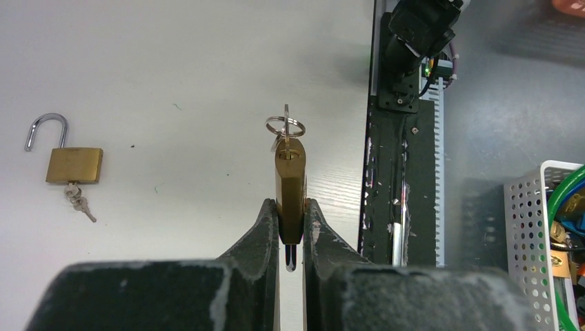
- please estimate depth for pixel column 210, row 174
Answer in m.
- 0.451 m
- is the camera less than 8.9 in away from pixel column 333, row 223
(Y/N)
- N
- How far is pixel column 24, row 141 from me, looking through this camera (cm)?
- 44.2 cm
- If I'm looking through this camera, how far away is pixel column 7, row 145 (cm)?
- 43.8 cm
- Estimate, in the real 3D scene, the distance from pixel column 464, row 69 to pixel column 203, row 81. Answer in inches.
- 18.2 in
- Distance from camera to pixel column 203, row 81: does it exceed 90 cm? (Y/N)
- N
